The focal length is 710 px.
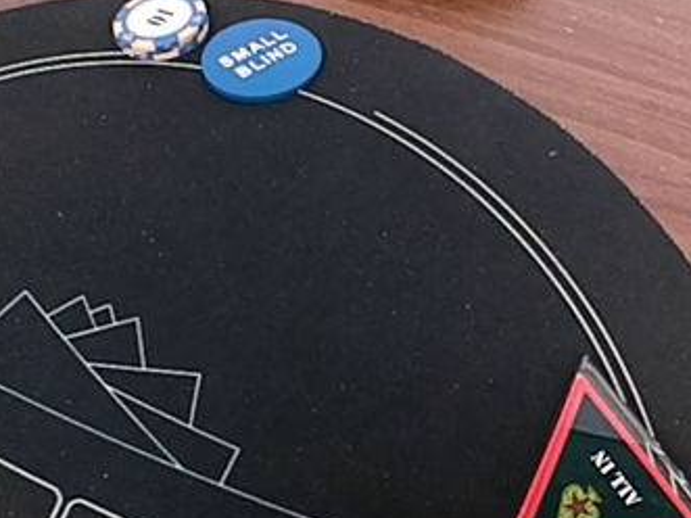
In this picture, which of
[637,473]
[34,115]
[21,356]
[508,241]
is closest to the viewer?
[637,473]

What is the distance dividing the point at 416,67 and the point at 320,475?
0.169 meters

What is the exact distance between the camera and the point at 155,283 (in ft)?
0.732

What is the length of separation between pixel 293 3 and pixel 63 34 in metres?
0.105

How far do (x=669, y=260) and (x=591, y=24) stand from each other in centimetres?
13.8

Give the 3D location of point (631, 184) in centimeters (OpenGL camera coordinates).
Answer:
(10.8, 2.9, -25.4)

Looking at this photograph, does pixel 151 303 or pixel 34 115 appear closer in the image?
pixel 151 303

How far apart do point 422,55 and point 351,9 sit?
0.046m

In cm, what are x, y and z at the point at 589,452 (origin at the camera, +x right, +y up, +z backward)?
(6.9, -5.5, -18.9)

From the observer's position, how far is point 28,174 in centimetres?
24.8

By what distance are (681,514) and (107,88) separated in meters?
0.258

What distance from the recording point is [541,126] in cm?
26.6

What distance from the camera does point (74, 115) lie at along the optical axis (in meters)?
0.264

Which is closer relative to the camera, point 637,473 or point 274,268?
point 637,473

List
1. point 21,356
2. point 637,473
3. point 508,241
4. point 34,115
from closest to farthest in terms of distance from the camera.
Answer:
point 637,473
point 21,356
point 508,241
point 34,115

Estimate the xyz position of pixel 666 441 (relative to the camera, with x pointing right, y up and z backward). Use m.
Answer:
(0.097, -0.055, -0.195)

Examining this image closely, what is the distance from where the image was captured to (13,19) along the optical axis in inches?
11.88

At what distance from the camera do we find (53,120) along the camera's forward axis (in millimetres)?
263

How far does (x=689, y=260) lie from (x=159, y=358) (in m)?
0.185

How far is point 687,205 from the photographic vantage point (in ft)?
0.819

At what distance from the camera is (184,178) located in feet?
0.811

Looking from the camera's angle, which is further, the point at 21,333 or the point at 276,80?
the point at 276,80

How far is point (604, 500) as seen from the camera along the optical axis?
18.1 cm
